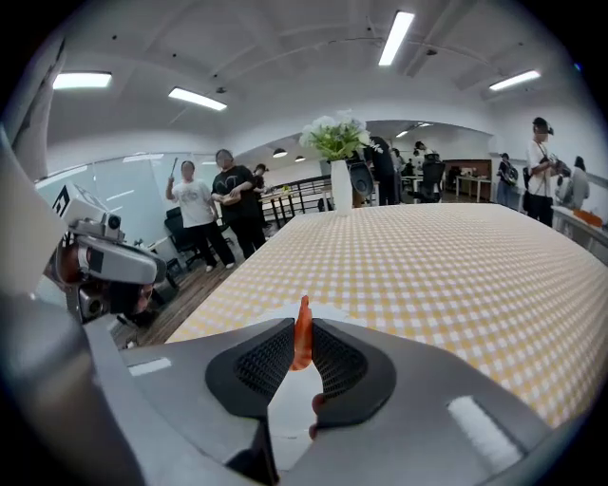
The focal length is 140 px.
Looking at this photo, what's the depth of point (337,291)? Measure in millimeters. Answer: 190 millimeters from the camera.
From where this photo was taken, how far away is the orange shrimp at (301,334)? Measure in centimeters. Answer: Roughly 9.8 centimeters.
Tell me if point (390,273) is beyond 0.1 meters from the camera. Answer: Yes.
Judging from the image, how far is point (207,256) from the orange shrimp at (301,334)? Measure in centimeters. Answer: That's roughly 239.6 centimeters.
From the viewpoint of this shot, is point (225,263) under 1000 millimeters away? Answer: No.
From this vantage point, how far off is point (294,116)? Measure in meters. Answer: 2.704 meters or so.
